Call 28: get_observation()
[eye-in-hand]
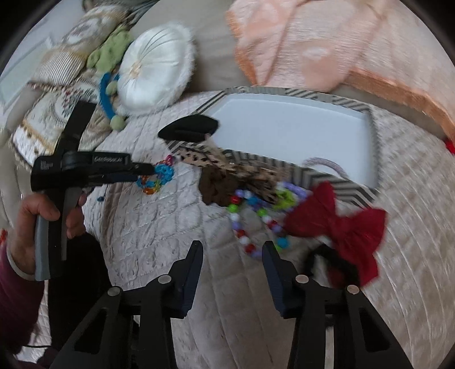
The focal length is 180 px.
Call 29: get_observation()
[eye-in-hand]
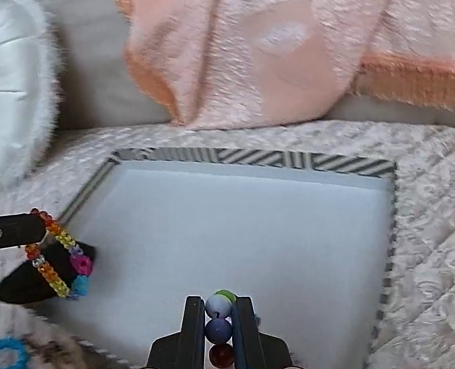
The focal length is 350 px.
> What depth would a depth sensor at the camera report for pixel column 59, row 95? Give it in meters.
0.502 m
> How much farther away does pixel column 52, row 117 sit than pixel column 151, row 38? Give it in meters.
0.074 m
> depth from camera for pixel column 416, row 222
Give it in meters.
0.275 m
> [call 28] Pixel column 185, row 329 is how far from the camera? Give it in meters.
0.134 m
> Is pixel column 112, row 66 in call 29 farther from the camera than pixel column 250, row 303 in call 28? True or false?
true
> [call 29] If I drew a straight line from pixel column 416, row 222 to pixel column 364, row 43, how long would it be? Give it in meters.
0.183 m
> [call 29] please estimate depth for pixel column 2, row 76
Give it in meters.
0.462 m
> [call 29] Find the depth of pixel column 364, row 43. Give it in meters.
0.321 m
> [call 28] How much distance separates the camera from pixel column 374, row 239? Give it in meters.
0.111 m
